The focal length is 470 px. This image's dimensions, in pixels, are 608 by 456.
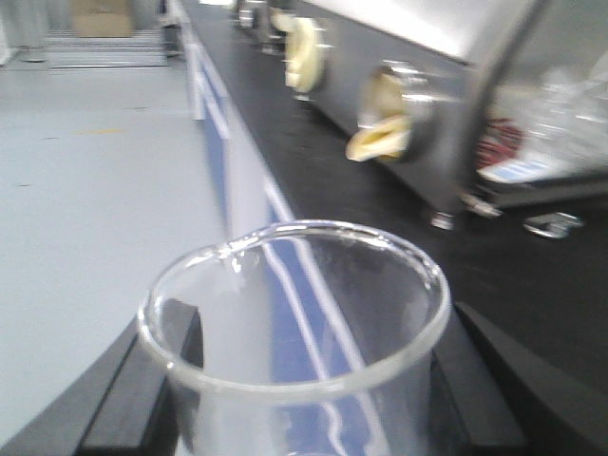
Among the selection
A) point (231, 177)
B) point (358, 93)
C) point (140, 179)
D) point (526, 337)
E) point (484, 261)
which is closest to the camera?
point (526, 337)

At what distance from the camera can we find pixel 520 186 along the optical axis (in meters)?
0.668

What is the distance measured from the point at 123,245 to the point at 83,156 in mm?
980

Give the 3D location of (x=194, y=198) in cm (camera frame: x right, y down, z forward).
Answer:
(-52.3, -6.8, 226.6)

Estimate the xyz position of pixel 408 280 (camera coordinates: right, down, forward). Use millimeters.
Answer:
(26, 17, 116)

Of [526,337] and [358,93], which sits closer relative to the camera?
[526,337]

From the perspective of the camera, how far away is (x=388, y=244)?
125 mm

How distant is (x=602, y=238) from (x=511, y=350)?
2.275 ft

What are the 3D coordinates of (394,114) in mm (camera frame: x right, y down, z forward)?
(139, -149, 714)

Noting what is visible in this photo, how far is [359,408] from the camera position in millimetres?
82

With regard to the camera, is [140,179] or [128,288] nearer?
[128,288]

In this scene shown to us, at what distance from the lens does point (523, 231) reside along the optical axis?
67.4 cm

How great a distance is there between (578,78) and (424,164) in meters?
0.255

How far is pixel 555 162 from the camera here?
70.7cm

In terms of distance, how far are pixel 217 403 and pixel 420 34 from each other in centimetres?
62.1

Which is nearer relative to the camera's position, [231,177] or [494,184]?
[494,184]

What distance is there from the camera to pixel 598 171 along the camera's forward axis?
71.2cm

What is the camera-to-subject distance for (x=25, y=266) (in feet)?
5.752

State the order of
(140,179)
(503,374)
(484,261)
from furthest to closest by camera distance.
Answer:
(140,179), (484,261), (503,374)

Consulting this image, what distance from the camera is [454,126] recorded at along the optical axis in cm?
59.2

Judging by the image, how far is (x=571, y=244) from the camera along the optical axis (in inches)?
25.50

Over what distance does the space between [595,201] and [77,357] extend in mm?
1375

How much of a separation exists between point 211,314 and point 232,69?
4.614 feet
